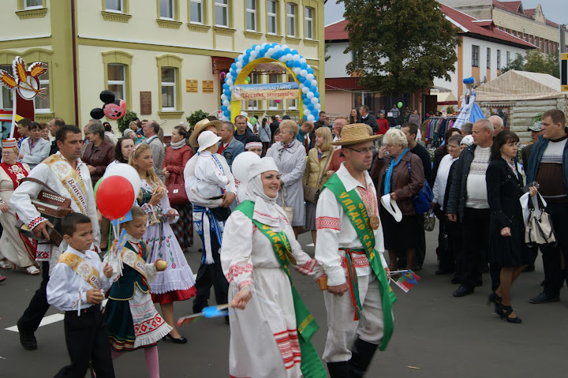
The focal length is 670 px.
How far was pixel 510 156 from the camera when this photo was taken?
21.8 feet

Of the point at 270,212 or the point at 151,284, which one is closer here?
the point at 270,212

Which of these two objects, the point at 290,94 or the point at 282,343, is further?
the point at 290,94

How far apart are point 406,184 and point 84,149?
4.75 m

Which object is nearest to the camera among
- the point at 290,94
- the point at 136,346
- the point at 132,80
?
the point at 136,346

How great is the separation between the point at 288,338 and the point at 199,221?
108 inches

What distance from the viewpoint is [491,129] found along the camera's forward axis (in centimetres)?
731

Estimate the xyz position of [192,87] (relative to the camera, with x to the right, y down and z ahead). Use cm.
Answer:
(-390, -433, 2872)

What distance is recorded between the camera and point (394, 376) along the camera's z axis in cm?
525

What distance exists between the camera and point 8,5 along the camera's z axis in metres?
24.5

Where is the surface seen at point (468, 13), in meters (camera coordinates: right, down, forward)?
(21.51, -20.46, 77.94)

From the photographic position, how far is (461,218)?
749cm

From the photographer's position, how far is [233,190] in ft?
22.5

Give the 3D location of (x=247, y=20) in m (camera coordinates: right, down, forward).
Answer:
(-1.73, -7.94, 31.69)

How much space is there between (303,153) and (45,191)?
433 cm

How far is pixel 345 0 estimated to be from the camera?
45844 mm

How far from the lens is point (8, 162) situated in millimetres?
8945

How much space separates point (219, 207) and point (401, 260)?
130 inches

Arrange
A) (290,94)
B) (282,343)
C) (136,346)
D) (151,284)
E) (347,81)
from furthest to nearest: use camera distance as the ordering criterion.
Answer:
(347,81)
(290,94)
(151,284)
(136,346)
(282,343)

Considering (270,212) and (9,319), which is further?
(9,319)

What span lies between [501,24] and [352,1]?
126 feet

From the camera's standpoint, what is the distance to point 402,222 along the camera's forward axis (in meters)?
8.26

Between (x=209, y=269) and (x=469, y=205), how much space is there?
292 centimetres
